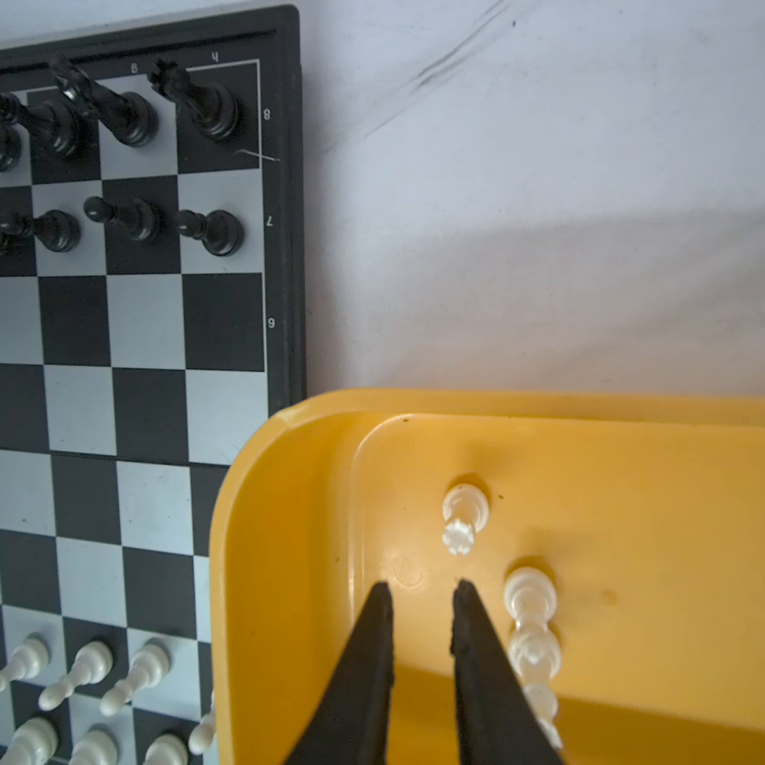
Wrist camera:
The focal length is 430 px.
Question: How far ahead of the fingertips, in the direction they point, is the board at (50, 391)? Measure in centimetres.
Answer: The board at (50, 391) is 10.2 centimetres ahead.

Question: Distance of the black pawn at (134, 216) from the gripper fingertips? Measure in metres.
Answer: 0.162 metres.

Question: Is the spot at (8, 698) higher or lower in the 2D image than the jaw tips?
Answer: The spot at (8, 698) is lower in the 2D image.

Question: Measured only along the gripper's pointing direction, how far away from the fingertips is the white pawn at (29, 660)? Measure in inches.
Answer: 2.2 inches along the approach axis.

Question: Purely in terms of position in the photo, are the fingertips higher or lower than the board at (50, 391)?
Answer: In the photo, the fingertips appear lower than the board at (50, 391).

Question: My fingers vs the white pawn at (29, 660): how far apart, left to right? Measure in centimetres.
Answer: Roughly 17.6 centimetres to the left.

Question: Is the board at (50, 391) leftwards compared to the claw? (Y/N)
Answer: Y

